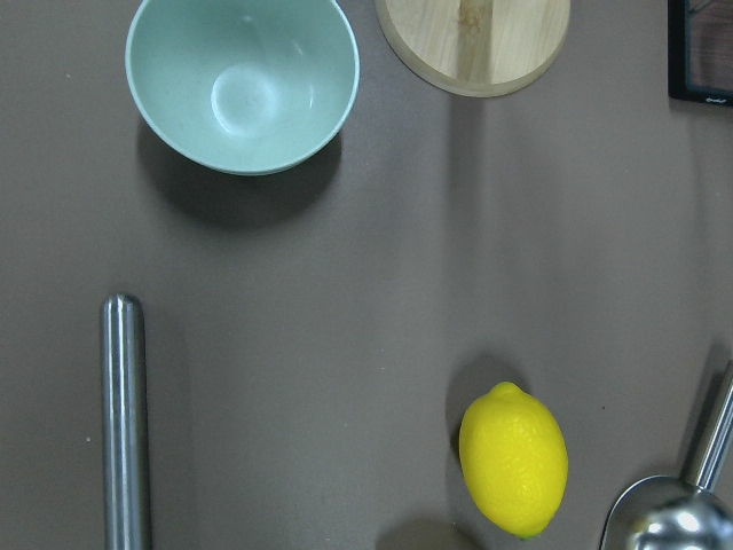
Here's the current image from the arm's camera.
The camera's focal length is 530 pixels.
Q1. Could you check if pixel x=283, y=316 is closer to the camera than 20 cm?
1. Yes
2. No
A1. 2. No

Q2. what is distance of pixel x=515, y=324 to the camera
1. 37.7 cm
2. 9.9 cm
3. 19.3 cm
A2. 1. 37.7 cm

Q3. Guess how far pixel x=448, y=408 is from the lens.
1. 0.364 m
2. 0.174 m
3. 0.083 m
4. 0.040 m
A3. 1. 0.364 m

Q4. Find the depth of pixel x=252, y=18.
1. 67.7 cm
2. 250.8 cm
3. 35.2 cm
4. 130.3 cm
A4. 3. 35.2 cm

